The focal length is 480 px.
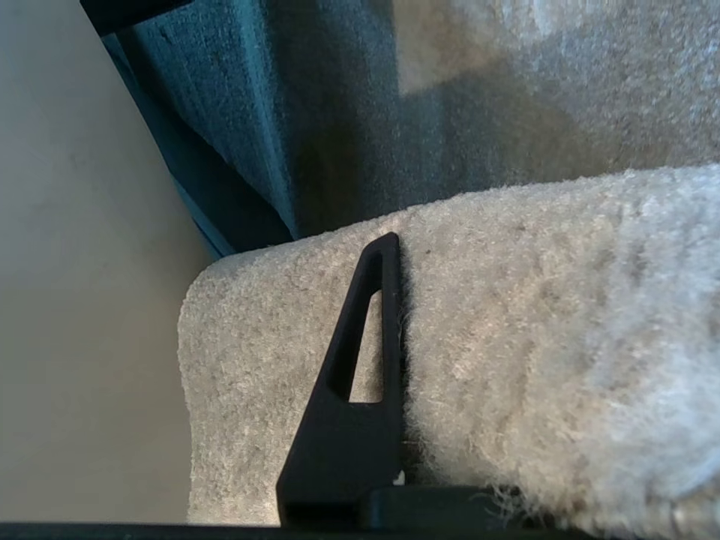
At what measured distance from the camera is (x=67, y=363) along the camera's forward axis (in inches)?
10.47

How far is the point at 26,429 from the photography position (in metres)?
0.26

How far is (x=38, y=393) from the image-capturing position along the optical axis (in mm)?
258

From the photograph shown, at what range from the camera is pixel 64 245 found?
0.26 metres

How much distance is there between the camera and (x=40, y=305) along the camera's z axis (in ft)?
0.83

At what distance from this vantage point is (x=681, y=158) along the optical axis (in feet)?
0.81

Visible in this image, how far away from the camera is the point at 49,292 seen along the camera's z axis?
0.26 meters

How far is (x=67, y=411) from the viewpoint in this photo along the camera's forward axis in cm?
26.8
